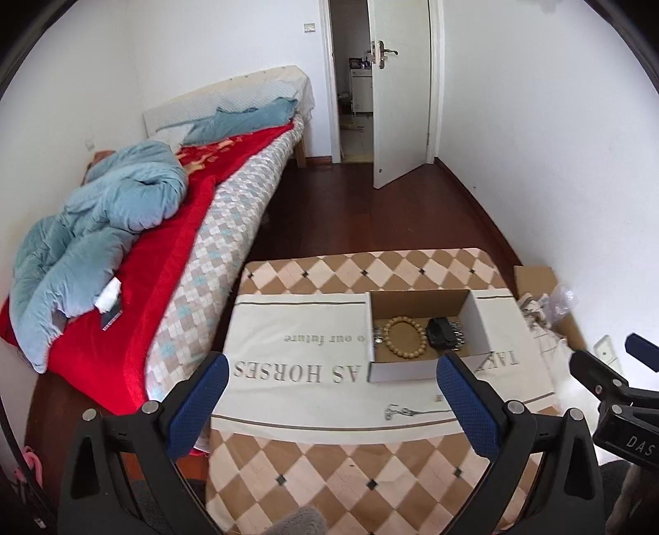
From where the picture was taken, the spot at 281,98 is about 60.8 inches away.
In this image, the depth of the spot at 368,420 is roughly 12.2 inches.
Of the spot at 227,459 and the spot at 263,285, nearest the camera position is the spot at 227,459.
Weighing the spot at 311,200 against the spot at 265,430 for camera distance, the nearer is the spot at 265,430.
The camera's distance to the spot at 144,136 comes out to 64.6 inches.
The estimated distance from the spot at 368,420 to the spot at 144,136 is 109.0 inches.
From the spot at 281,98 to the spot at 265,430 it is 80.5 inches.
